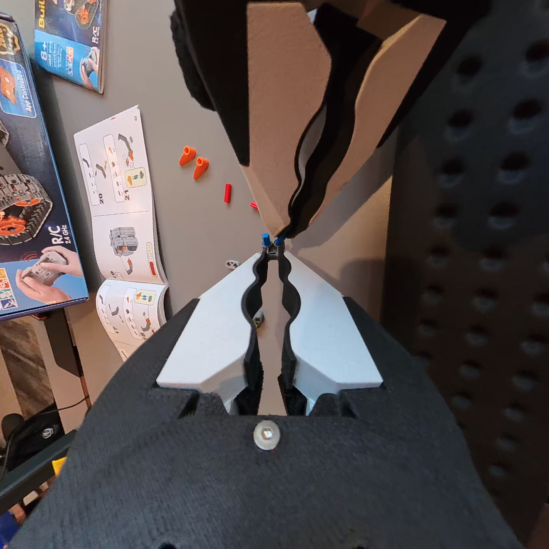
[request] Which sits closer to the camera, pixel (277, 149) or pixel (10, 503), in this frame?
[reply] pixel (277, 149)
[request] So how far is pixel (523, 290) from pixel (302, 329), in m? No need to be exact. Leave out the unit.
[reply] 0.12
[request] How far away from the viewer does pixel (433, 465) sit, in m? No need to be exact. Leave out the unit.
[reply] 0.05
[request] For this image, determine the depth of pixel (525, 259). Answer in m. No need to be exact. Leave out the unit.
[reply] 0.11
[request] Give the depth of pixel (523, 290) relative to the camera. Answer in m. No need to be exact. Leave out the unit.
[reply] 0.12
